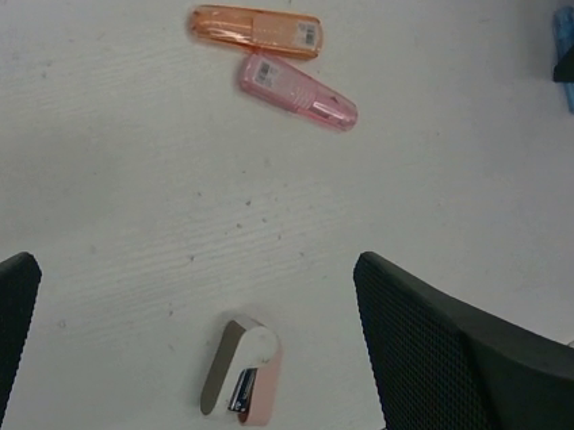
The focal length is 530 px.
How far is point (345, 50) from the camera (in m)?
0.355
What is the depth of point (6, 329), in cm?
12.7
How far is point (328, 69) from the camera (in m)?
0.352
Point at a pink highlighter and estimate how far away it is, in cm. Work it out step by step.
Location: (267, 79)
Edges: (292, 111), (307, 76)
Apparent size = sqrt((307 - 292)^2 + (111 - 76)^2) = 38 px
Physical size ≈ 2.4 cm
Depth = focal length * physical size / apparent size = 530 * 2.4 / 38 = 33.5 cm
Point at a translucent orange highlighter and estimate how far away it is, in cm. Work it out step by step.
Location: (294, 35)
Edges: (189, 23), (321, 39)
Apparent size = sqrt((321 - 189)^2 + (39 - 23)^2) = 133 px
Physical size ≈ 8.4 cm
Depth = focal length * physical size / apparent size = 530 * 8.4 / 133 = 33.5 cm
